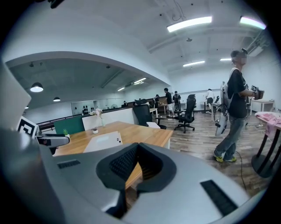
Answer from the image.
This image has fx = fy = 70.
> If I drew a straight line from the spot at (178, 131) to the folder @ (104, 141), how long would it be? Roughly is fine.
Taking depth into account, the spot at (178, 131) and the folder @ (104, 141) are 2.2 m apart.
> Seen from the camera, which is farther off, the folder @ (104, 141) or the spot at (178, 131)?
Of the two, the folder @ (104, 141) and the spot at (178, 131), the farther is the spot at (178, 131).
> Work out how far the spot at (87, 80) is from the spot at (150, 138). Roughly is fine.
Straight-line distance, the spot at (87, 80) to the spot at (150, 138): 5.9 m.
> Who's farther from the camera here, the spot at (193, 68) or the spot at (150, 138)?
Ranking the spot at (193, 68) and the spot at (150, 138) by depth, the farther comes out as the spot at (193, 68).
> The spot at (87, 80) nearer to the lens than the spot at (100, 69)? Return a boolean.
False
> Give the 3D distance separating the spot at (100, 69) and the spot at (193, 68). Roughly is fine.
Between the spot at (100, 69) and the spot at (193, 68), the distance is 6.1 m.
